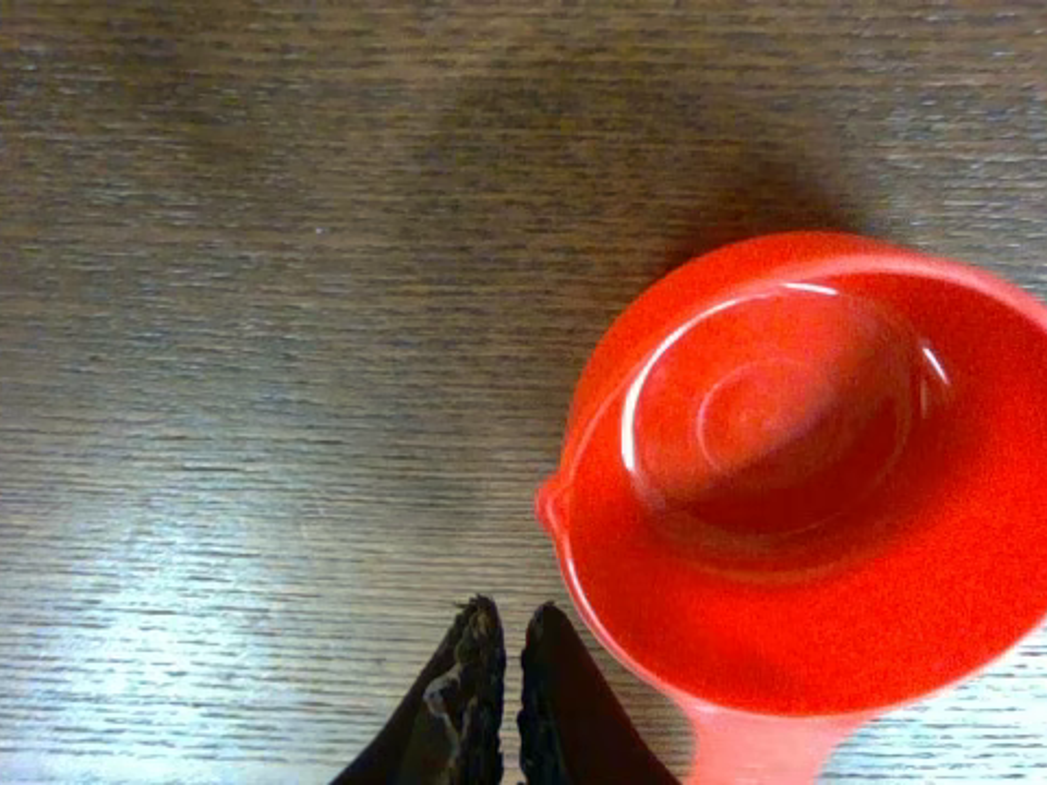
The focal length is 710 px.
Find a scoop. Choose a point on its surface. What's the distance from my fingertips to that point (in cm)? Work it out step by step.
Where the fingertips would meet: at (519, 644), depth ≈ 9.5 cm
Scoop: at (827, 500), depth ≈ 10.5 cm
Forward = object depth - fingertip depth = 10.5 - 9.5 = 1.0 cm
Right of the fingertips ≈ 4.6 cm
Down from the fingertips ≈ -1.8 cm
Distance = √(forward² + right² + down²) = √(1.0² + 4.6² + (-1.8)²) = 5.0 cm
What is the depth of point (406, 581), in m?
0.119
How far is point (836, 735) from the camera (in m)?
0.120
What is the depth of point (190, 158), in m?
0.098
